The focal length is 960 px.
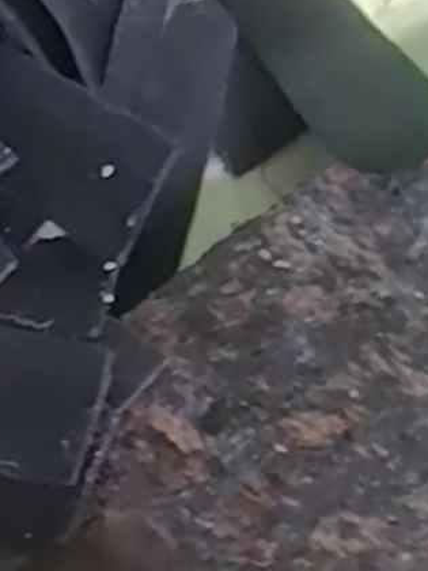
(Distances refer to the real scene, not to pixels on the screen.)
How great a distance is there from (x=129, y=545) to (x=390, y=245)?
0.104 m

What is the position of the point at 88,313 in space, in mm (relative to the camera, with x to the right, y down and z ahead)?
(-32, 7, 247)

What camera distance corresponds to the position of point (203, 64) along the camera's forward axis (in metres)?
0.305

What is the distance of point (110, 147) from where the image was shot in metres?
0.251

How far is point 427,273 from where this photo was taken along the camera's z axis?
0.254m

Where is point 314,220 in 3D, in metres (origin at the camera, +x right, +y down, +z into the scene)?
(0.027, -0.017, 0.263)

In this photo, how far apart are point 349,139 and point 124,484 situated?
0.121 m

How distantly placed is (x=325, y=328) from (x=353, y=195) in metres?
0.040

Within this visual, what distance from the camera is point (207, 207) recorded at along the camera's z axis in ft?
0.966

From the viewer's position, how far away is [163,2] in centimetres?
31.1

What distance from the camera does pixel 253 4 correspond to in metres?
0.311

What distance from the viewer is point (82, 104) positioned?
25.7 centimetres

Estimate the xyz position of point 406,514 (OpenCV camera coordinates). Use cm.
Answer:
(4.7, 5.6, 22.8)

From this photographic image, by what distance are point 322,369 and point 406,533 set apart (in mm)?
47

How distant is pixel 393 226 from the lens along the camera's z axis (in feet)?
0.854

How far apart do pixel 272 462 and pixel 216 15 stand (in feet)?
0.491

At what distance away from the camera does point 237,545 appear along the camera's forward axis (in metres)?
0.228
